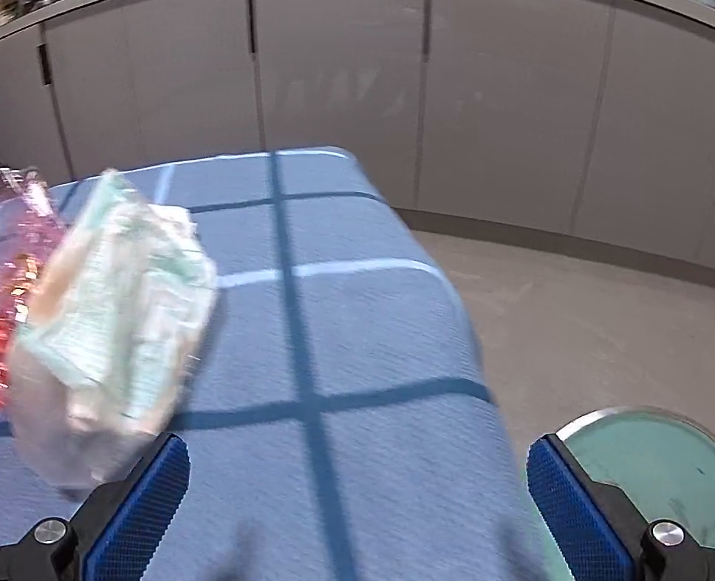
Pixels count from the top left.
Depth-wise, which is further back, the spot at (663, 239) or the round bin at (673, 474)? The spot at (663, 239), it's more distant.
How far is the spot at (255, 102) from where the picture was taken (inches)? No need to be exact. 44 inches.
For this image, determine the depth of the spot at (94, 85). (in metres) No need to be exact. Looks like 1.17 metres.
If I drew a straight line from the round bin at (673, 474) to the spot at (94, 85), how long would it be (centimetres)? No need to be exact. Roughly 163 centimetres.
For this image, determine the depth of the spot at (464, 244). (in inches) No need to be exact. Looks like 48 inches.
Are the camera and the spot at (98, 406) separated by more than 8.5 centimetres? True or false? True.
